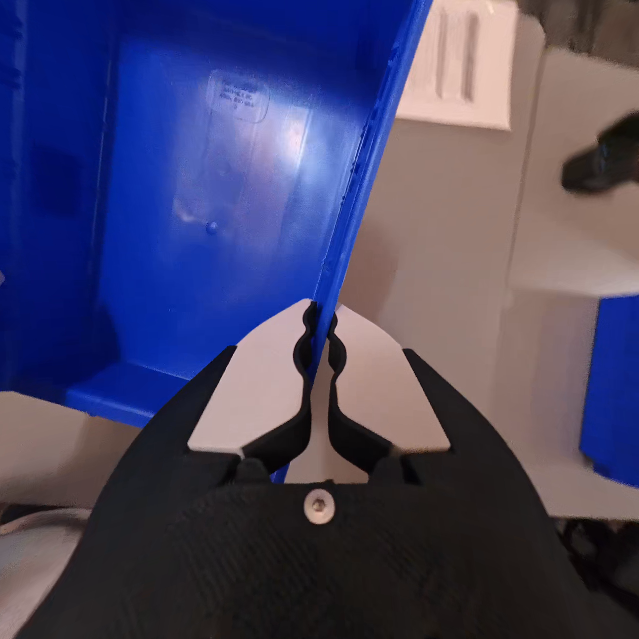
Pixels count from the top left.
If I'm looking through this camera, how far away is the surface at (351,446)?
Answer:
~72 mm
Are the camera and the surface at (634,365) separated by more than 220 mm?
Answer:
yep
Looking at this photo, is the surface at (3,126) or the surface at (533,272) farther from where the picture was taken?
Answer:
the surface at (533,272)
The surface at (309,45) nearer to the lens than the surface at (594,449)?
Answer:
yep
